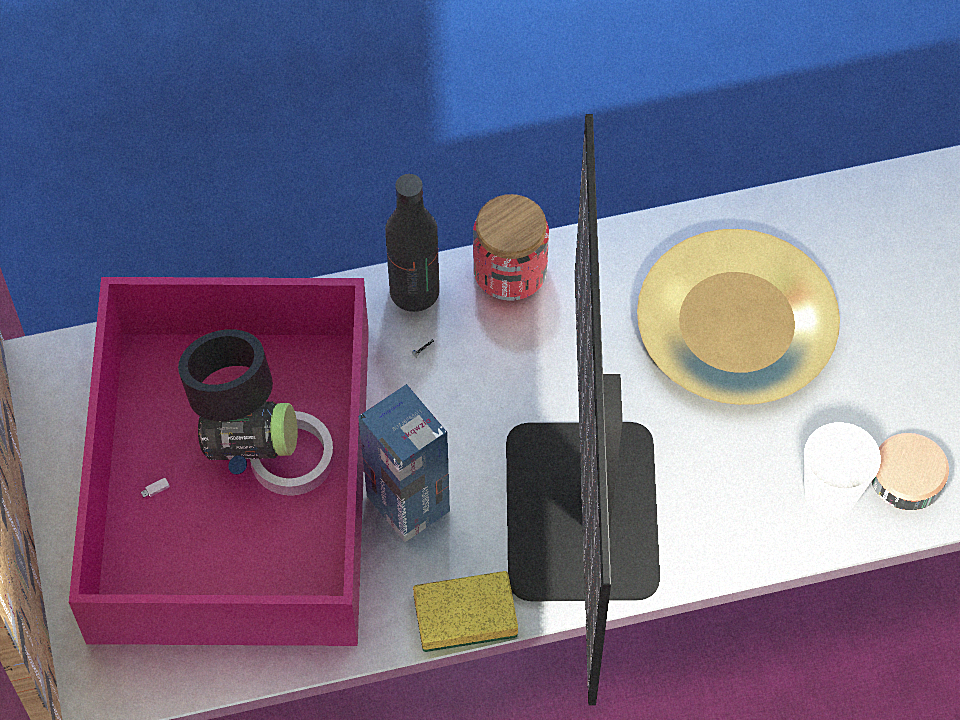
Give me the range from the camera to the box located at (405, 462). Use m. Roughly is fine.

2.4m

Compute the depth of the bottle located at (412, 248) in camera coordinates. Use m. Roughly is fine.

2.6m

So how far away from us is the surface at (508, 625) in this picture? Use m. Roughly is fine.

2.5m

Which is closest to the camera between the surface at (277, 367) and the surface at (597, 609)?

the surface at (597, 609)

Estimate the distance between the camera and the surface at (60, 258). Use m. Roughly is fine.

3.1m

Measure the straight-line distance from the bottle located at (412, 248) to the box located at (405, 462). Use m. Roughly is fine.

0.3m

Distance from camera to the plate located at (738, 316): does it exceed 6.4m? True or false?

false

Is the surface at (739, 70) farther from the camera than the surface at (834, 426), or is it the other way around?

the surface at (739, 70)

